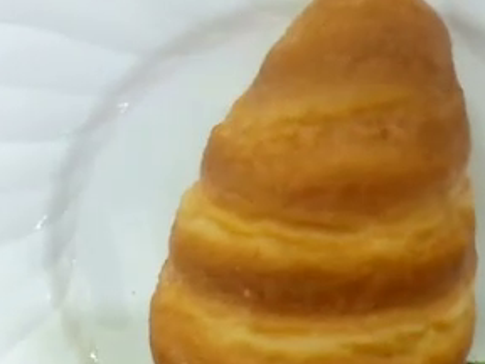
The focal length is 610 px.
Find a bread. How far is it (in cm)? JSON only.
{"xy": [319, 248], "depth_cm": 10.4}
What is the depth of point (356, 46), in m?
0.100
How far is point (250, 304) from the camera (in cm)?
10.9
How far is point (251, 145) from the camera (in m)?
0.110
